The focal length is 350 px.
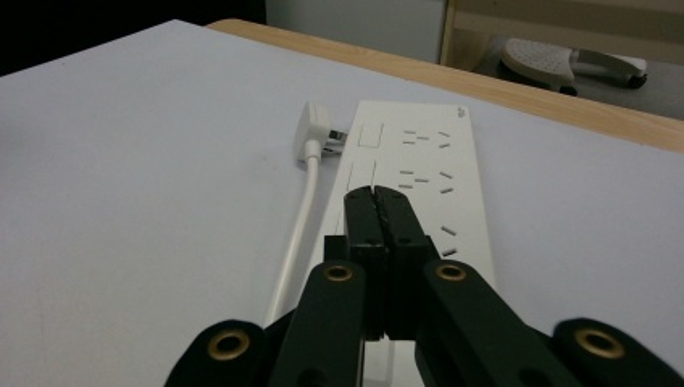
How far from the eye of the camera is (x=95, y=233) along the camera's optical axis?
219 mm

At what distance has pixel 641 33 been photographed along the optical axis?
3.451 ft

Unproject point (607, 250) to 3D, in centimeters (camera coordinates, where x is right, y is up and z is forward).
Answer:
(14.8, -3.2, 19.3)

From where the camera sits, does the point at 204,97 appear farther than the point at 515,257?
Yes

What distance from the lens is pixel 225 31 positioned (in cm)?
53.9

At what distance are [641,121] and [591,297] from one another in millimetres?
237

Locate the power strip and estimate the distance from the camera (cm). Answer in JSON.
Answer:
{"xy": [423, 173], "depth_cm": 21.0}

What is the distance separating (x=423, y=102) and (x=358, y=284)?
0.280 meters

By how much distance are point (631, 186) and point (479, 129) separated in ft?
0.352

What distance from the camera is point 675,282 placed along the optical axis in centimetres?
17.7

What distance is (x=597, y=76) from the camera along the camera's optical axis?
1649 millimetres

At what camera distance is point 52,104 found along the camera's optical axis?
35.4 centimetres

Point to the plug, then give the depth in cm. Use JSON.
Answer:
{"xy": [316, 129], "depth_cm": 24.0}

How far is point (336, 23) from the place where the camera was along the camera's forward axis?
1.522 meters

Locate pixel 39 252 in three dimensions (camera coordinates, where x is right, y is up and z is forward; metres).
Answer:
(-0.181, -0.036, 0.209)

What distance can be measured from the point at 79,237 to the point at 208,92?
0.193m

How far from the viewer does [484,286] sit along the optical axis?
6.6cm

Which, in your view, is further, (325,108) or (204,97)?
(204,97)

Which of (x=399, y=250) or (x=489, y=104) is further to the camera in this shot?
(x=489, y=104)
